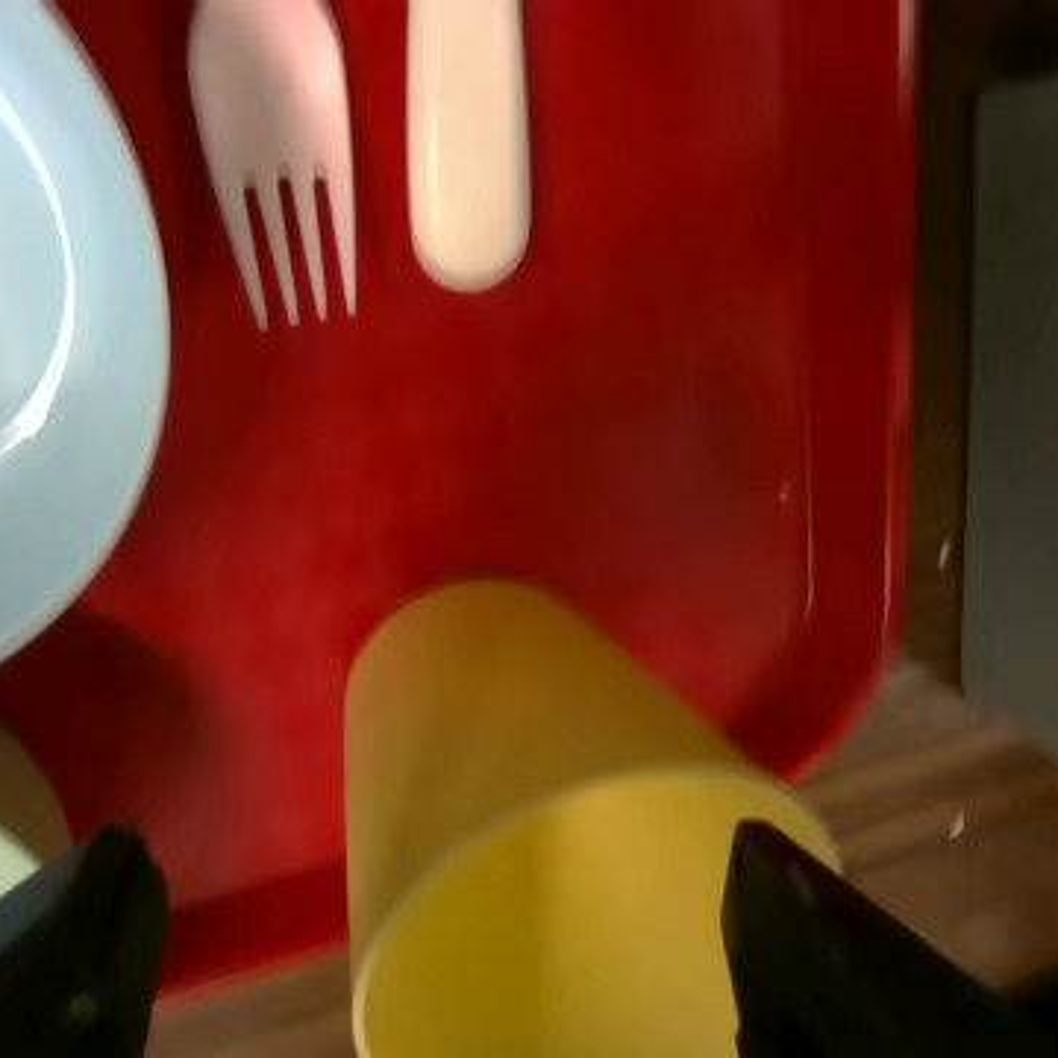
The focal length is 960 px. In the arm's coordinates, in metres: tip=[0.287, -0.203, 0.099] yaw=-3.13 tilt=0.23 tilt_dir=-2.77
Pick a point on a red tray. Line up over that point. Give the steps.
Red tray: at (609, 430)
Where the gripper would land: (327, 515)
Offset right in the picture ≈ 0.059 m
Offset up in the picture ≈ 0.014 m
Picture right, in the arm's axes = (cos(yaw), sin(yaw)) = (cos(-3.13), sin(-3.13)) = (-1.000, -0.012)
Picture up, in the arm's axes = (-sin(yaw), cos(yaw)) = (0.012, -1.000)
Move = offset right × picture right + offset up × picture up = 0.059 × (-1.000, -0.012) + 0.014 × (0.012, -1.000) = (-0.059, -0.015) m
Goal = tip + move = (0.287, -0.203) + (-0.059, -0.015) = (0.228, -0.218) m
Length of the move = √((-0.059)² + (-0.015)²) = 0.061 m
Already lined up (within 0.02 m)? 0.061 ≥ 0.02, so no
